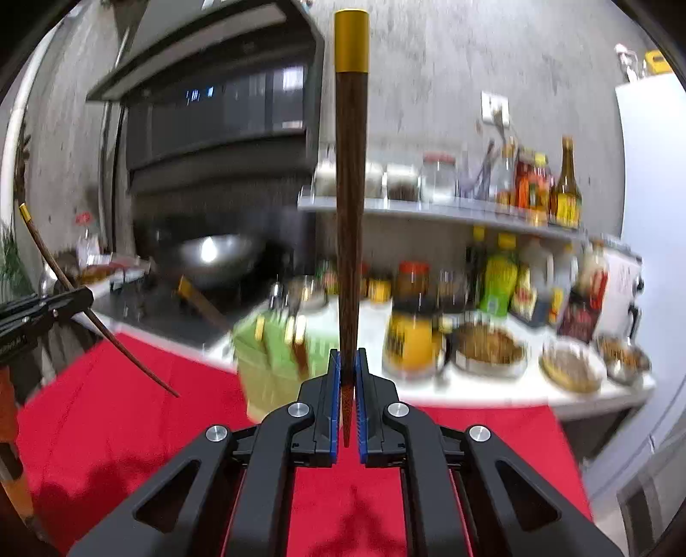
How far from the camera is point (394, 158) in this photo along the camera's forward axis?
26.20 inches

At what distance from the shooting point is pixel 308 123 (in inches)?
24.46

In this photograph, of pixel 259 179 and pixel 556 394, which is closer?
pixel 556 394

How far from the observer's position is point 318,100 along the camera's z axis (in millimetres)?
610

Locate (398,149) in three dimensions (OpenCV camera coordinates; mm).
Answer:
(145, -400, 653)

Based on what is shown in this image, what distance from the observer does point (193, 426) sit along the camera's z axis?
313 mm

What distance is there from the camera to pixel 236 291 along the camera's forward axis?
68.0 centimetres

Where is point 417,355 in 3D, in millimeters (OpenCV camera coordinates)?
(116, 103, 412)

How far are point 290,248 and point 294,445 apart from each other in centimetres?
79.5

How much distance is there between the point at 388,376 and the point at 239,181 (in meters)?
0.74

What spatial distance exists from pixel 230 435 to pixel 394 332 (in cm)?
38.0

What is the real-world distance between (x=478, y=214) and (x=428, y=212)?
12.8 cm

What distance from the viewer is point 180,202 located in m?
0.84

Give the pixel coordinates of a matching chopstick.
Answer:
(350,214)

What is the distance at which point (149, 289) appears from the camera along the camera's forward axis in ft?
2.54

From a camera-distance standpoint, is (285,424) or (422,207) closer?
(285,424)

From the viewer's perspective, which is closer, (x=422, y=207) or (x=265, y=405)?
(x=265, y=405)

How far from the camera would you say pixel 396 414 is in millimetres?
74

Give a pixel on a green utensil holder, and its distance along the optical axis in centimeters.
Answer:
(278, 364), 28.5 centimeters
